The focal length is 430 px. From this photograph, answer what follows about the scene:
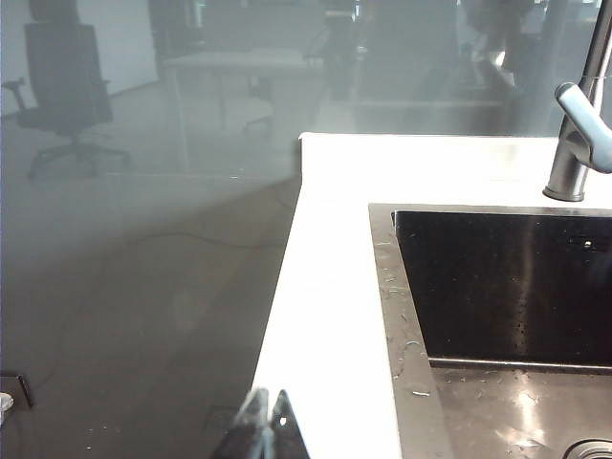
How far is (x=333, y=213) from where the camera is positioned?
0.480m

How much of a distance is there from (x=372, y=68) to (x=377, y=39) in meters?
0.035

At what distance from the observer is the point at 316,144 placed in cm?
60.8

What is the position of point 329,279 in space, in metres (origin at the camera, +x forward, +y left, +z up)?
(0.342, -0.012, -0.039)

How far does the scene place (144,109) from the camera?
23.50 inches

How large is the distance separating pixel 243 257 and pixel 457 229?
34.9 centimetres

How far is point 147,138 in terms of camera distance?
2.013ft

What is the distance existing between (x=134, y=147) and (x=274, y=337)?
45.9 centimetres

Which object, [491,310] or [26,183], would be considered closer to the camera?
[491,310]

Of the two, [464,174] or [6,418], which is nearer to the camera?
[464,174]

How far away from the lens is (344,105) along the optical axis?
0.594m

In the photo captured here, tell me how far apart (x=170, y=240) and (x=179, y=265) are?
45mm

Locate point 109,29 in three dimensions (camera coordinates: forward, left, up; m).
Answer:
(0.555, 0.260, 0.257)

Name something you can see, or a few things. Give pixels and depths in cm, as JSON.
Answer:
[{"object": "faucet", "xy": [579, 144], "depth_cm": 48.3}, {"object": "sink", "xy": [508, 288], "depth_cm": 49.7}]

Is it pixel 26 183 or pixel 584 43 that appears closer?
pixel 584 43

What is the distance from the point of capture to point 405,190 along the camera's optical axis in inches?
21.81

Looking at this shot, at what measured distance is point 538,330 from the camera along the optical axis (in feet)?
1.697

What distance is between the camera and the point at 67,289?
0.726 metres
